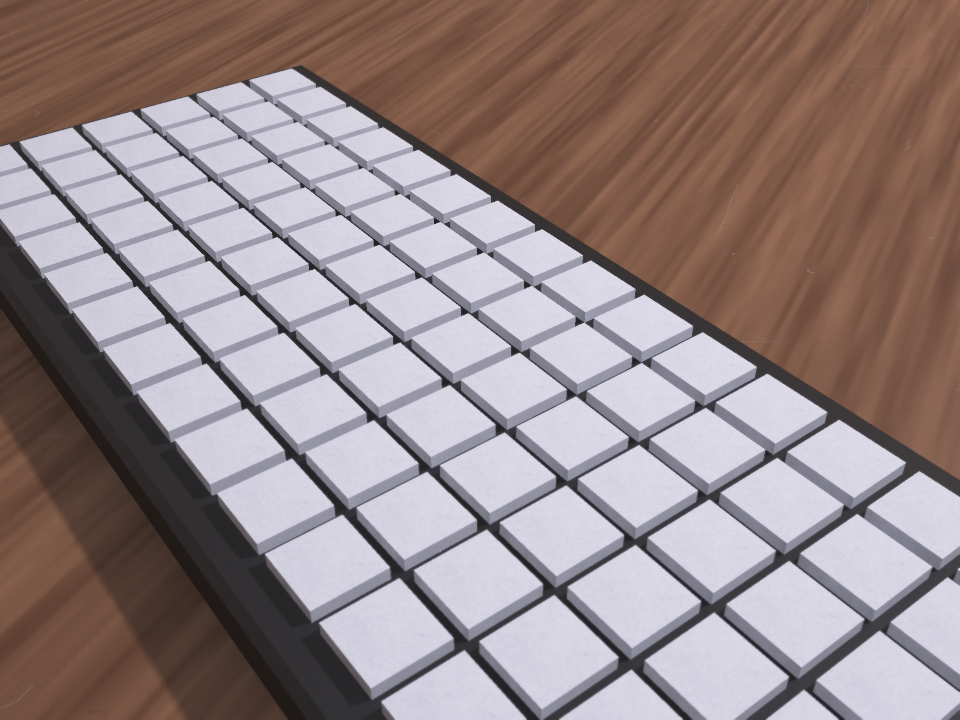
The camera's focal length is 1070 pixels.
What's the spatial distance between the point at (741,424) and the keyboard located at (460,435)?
About 5.8 cm
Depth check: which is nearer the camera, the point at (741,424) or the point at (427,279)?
The point at (741,424)
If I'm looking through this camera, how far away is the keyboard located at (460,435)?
About 21.5 cm
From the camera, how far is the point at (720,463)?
About 20.9 cm
